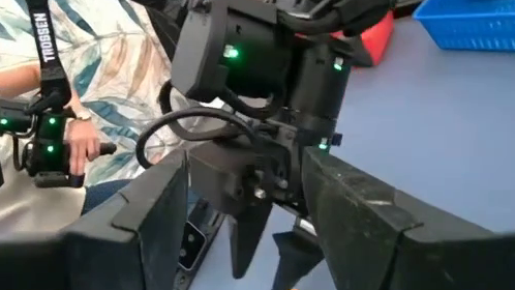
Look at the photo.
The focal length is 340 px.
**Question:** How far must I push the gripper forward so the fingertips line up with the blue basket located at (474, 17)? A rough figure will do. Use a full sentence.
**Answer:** Along where the gripper points, the separation between its tips and the blue basket located at (474, 17) is 26 cm.

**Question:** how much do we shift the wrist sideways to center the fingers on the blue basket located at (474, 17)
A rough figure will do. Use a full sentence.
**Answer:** Seen from the wrist camera, the blue basket located at (474, 17) is offset from the fingertips by 26 cm to the right.

